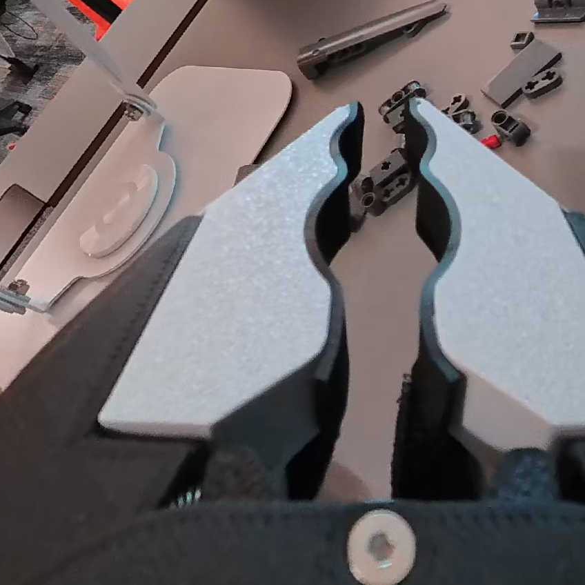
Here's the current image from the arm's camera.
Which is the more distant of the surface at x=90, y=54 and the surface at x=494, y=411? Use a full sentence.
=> Comparing how far the surface at x=90, y=54 and the surface at x=494, y=411 are from the camera, the farther is the surface at x=90, y=54.
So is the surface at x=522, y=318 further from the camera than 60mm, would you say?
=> yep
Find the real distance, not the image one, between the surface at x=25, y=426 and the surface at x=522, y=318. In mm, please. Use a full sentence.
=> The 3D distance between the surface at x=25, y=426 and the surface at x=522, y=318 comes to 61mm.
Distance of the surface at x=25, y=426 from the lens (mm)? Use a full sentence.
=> The surface at x=25, y=426 appears at a camera distance of 74mm.
